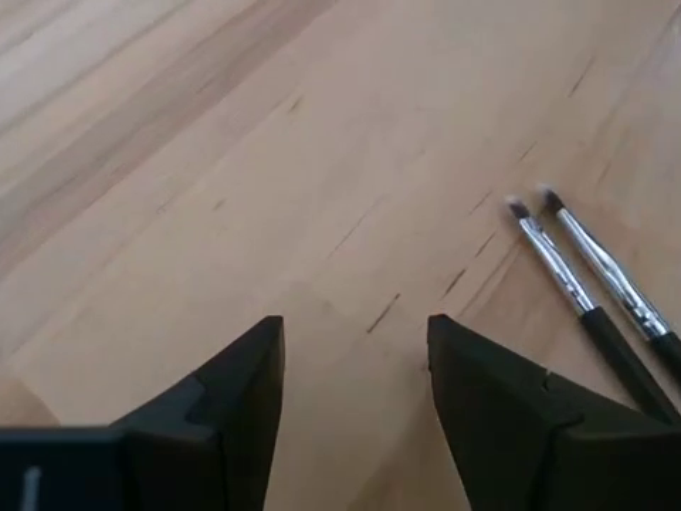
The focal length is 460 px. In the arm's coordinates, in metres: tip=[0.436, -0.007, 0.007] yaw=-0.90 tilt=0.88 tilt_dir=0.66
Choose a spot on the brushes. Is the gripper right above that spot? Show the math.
Brushes: pixel (579, 293)
Spot straight below the gripper: (354, 354)
Offset right in the picture ≈ 0.061 m
Offset up in the picture ≈ 0.016 m
Picture right, in the arm's axes = (cos(yaw), sin(yaw)) = (cos(-0.90), sin(-0.90)) = (0.622, -0.783)
Picture up, in the arm's axes = (-sin(yaw), cos(yaw)) = (0.783, 0.622)
Move = offset right * picture right + offset up * picture up = 0.061 * (0.622, -0.783) + 0.016 * (0.783, 0.622) = (0.050, -0.038) m
Target = tip + move = (0.436, -0.007) + (0.050, -0.038) = (0.486, -0.045) m
Length of the move = sqrt(0.050^2 + (-0.038)^2) = 0.063 m
Lined up (within 0.02 m)? 0.063 >= 0.02, so no
